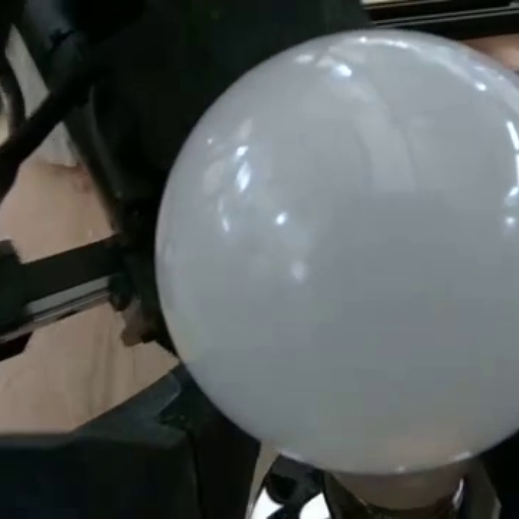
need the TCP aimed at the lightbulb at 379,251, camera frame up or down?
Up.
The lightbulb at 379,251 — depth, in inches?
2.0 inches.
